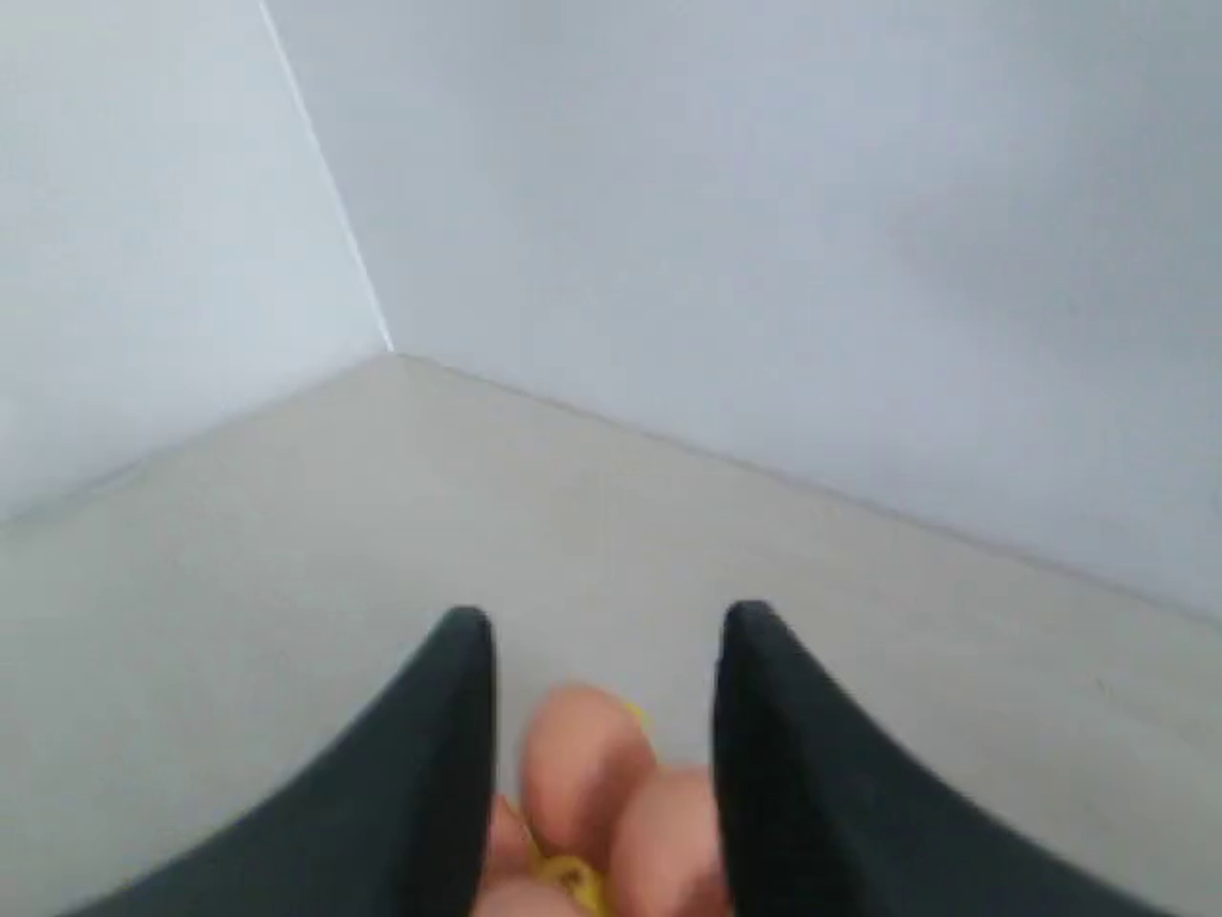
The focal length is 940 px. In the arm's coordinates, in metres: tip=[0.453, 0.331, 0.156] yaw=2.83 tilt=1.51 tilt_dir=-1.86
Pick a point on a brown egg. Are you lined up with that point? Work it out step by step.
Brown egg: at (587, 753)
Going straight down, the gripper lands: below the image
Offset right in the image ~ -0.031 m
Offset up in the image ~ 0.109 m
Image right, in the arm's axes = (cos(yaw), sin(yaw)) = (cos(2.83), sin(2.83)) = (-0.952, 0.307)
Image up, in the arm's axes = (-sin(yaw), cos(yaw)) = (-0.307, -0.952)
Move = offset right * image right + offset up * image up = -0.031 * (-0.952, 0.307) + 0.109 * (-0.307, -0.952) = (-0.004, -0.113) m
Target = tip + move = (0.453, 0.331) + (-0.004, -0.113) = (0.449, 0.218) m
Distance to move = sqrt((-0.004)**2 + (-0.113)**2) = 0.113 m
Lined up (within 0.02 m)? 0.113 >= 0.02, so no
